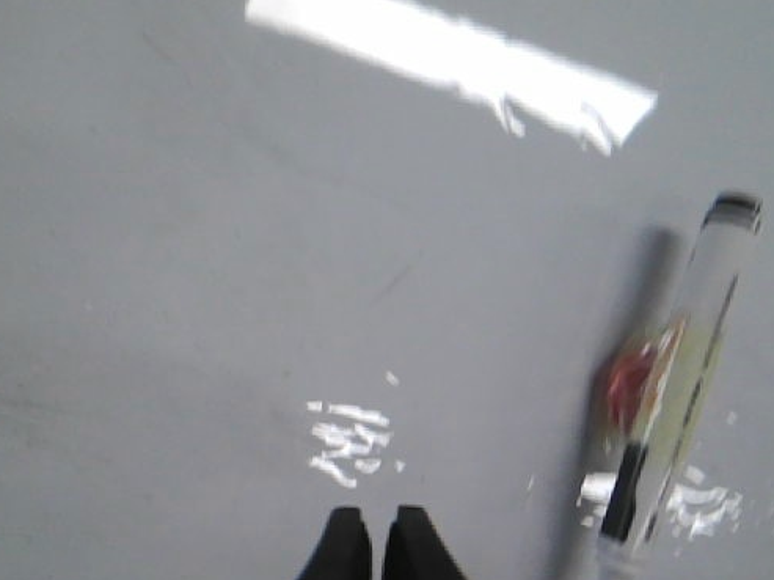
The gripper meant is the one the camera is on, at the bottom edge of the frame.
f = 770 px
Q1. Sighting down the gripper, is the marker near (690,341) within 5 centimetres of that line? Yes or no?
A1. no

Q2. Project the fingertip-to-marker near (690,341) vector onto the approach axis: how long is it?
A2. 12.4 centimetres

